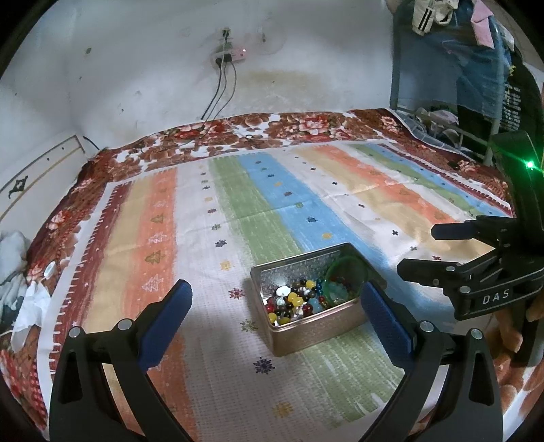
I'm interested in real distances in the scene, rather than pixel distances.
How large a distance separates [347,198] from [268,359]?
0.420 m

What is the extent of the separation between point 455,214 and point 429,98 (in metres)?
1.584

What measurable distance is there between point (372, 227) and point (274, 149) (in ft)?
1.844

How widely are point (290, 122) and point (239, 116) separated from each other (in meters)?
0.283

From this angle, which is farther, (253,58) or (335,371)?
(253,58)

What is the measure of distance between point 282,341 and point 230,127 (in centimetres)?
105.4

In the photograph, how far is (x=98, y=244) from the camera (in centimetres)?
36.6

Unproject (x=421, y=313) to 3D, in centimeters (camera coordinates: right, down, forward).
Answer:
(21.0, 12.9, 22.7)

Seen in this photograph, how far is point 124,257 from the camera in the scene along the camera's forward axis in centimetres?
33.8

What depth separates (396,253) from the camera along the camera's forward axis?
0.341m

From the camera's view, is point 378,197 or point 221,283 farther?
point 378,197

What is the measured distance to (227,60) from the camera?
2.585ft

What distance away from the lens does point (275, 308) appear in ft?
0.849

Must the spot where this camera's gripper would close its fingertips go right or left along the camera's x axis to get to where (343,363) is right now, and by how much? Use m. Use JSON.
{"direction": "right", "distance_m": 0.079}

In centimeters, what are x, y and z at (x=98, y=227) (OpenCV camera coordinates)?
(-48.5, 0.8, 42.1)

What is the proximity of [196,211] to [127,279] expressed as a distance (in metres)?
0.226

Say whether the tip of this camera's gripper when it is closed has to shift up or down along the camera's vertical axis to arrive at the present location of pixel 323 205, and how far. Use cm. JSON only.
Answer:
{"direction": "up", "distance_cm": 7.9}

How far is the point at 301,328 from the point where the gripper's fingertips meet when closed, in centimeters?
9.0

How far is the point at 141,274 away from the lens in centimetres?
30.6

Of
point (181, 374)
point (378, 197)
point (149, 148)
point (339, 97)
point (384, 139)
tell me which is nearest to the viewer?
point (181, 374)

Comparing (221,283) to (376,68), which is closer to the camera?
(221,283)

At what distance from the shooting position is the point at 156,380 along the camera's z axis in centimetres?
16.4

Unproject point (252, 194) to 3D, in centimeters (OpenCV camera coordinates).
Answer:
(-5.8, -7.5, 52.3)

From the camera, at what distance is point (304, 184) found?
559 millimetres

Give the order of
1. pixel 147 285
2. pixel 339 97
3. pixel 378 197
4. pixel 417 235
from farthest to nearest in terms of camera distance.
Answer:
pixel 339 97, pixel 378 197, pixel 417 235, pixel 147 285

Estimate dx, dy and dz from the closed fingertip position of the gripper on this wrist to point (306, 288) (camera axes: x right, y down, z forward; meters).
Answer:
(0.043, 0.054, 0.149)

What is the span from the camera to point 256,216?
446 millimetres
